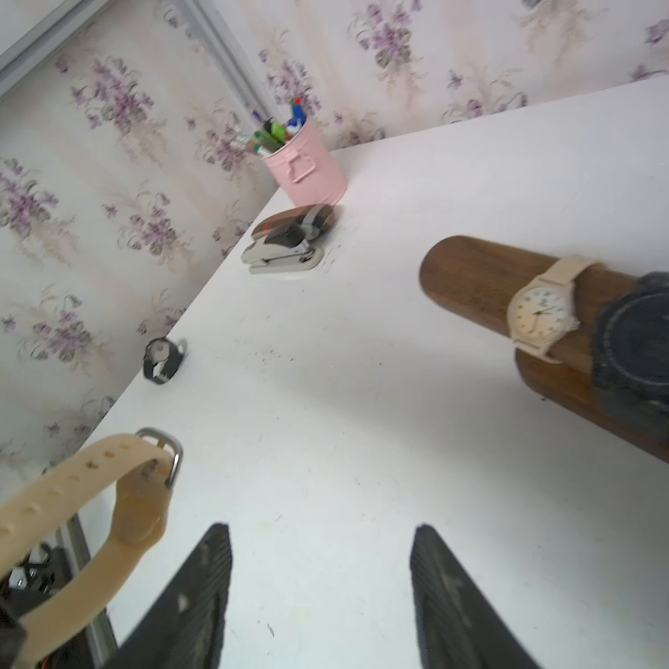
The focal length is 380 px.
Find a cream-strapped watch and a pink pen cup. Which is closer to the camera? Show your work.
Cream-strapped watch: pixel (542, 316), depth ≈ 20.2 cm
Pink pen cup: pixel (308, 175), depth ≈ 56.0 cm
Depths: 20.2 < 56.0
Closer to the camera: cream-strapped watch
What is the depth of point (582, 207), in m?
0.337
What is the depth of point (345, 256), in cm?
50.2
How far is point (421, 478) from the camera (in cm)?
28.1
